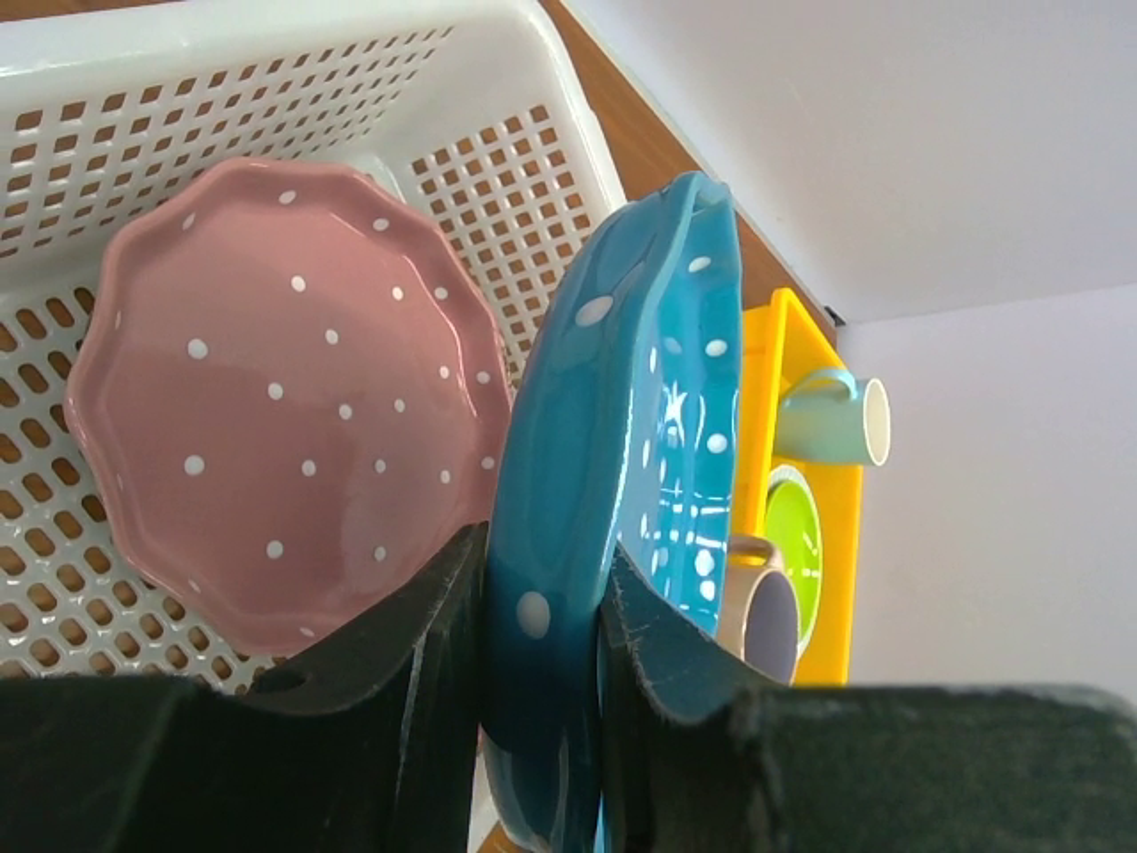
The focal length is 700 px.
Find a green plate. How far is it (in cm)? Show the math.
Pixel: (791, 510)
Endpoints: (787, 465), (803, 650)
Size in pixels = √((803 − 787)² + (650 − 465)²) = 186 px
True size ≈ 17.3 cm
Distance = focal length × true size ÷ size in pixels = 700 × 17.3 ÷ 186 = 65.1 cm
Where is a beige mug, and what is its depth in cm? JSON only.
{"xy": [768, 596], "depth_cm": 44.1}
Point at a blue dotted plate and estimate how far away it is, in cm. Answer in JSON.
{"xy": [626, 409], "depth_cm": 11.8}
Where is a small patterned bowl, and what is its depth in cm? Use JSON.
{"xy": [290, 391], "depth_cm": 27.1}
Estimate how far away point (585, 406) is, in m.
0.120
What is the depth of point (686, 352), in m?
0.239
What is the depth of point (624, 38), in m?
0.540
